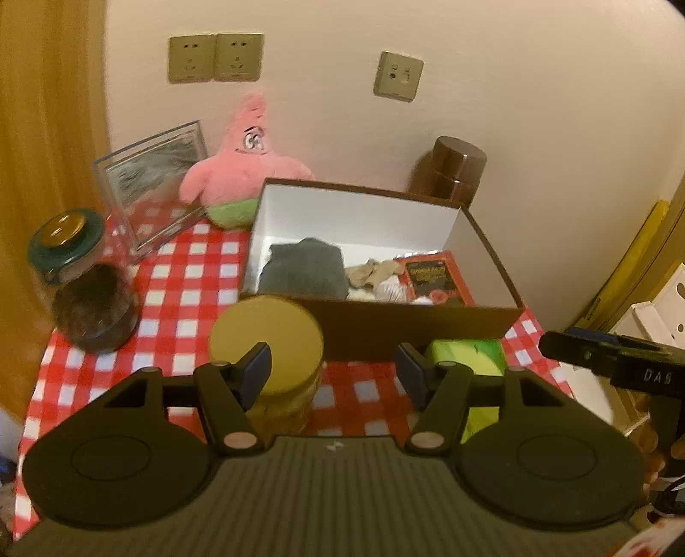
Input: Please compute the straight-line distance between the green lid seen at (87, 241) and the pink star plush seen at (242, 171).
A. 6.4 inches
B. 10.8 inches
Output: B
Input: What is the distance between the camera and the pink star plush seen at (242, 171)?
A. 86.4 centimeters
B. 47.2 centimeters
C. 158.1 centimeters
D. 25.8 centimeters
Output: B
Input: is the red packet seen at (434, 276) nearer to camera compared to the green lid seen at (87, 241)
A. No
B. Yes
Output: A
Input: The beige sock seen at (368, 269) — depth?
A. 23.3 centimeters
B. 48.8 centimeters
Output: B
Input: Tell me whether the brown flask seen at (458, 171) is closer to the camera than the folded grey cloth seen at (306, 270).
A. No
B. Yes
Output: A
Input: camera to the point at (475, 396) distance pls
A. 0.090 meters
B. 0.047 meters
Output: A
